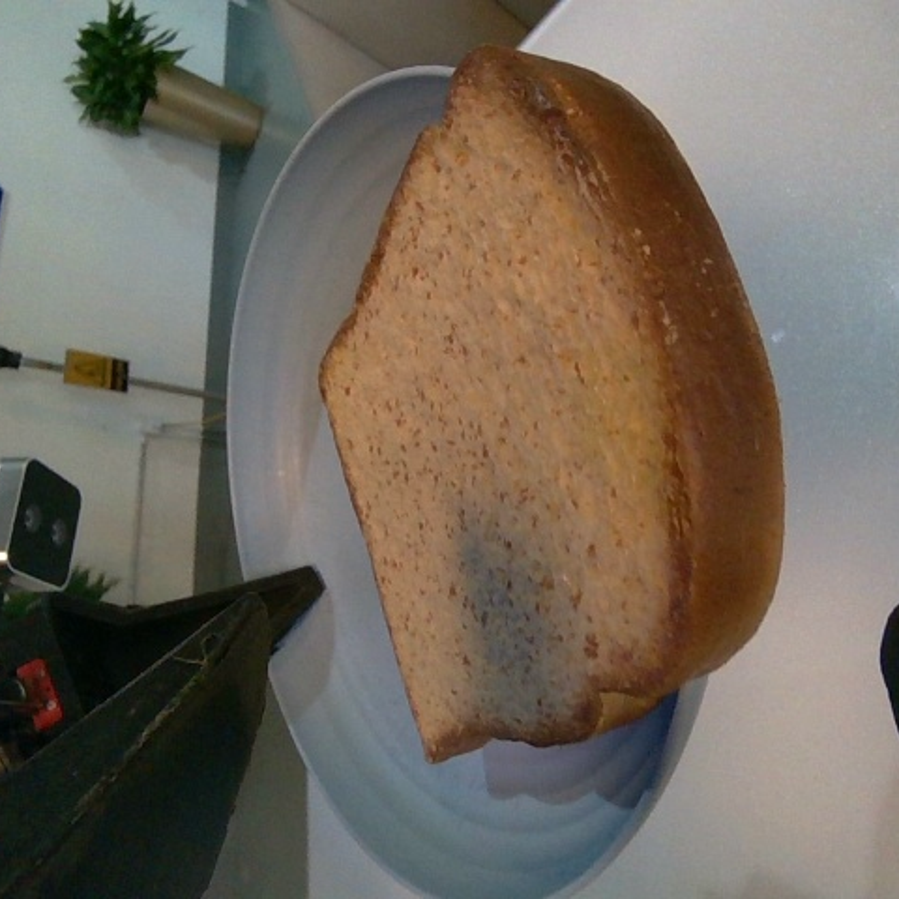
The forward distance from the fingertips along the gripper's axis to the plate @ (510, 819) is 1.4 inches.
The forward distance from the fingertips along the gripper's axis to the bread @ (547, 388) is 0.8 inches.
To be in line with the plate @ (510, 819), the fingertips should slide 0.3 inches left.
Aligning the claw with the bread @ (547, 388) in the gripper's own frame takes 0.1 inches left and 1.0 inches up.
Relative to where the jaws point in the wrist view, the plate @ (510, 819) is 3.7 inches down.
